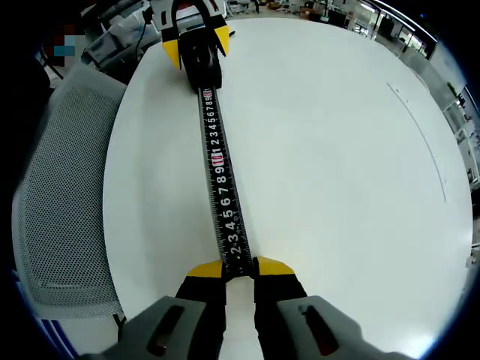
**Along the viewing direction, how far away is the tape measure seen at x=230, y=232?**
approximately 118 mm

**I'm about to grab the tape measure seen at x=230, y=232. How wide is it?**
approximately 23 mm

